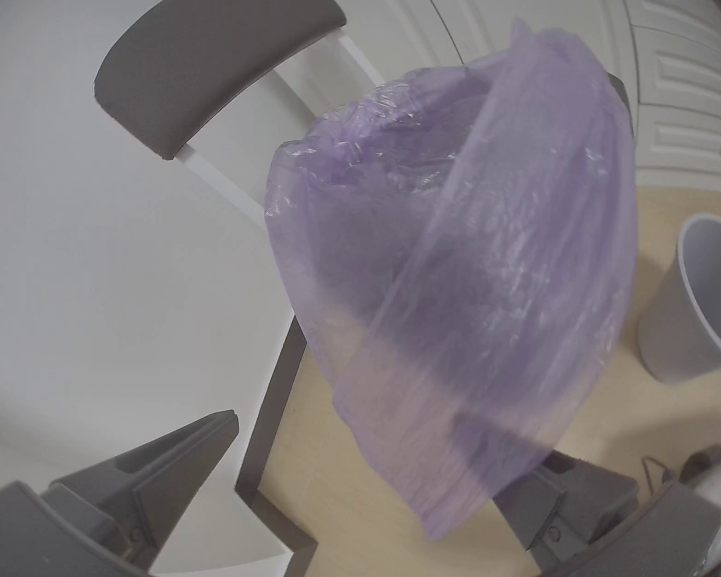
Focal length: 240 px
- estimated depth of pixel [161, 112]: 0.19 meters
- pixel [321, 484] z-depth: 0.50 meters
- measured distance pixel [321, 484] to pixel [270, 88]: 1.24 meters
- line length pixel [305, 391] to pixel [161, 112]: 0.74 meters
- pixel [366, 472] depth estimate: 0.47 meters
